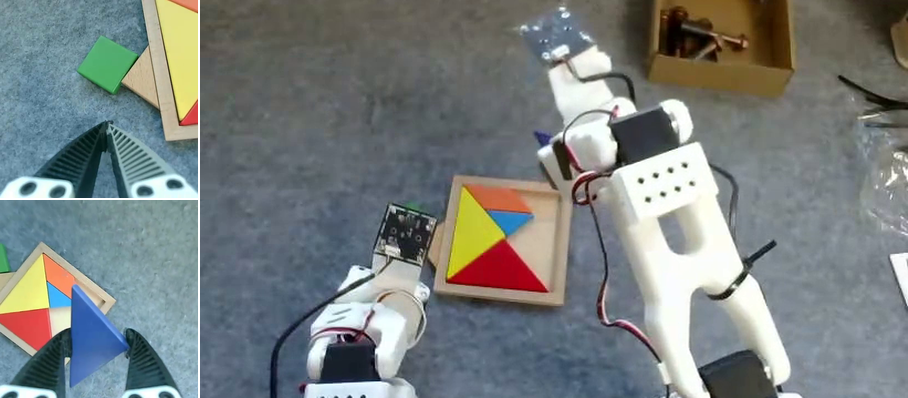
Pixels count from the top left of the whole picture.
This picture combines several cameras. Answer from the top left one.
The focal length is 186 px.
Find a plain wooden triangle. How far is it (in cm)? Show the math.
Location: (142, 78)
Opposite edges: (122, 82), (154, 77)
Span in the image = sqrt((154 - 122)**2 + (82 - 77)**2) = 32 px
Physical span ~ 2.3 cm
Depth = focal length * physical span / span in the image = 186 * 2.3 / 32 = 13.4 cm
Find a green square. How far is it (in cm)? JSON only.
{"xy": [107, 64], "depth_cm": 14.0}
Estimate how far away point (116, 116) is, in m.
0.143
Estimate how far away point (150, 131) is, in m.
0.134
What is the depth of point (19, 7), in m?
0.191
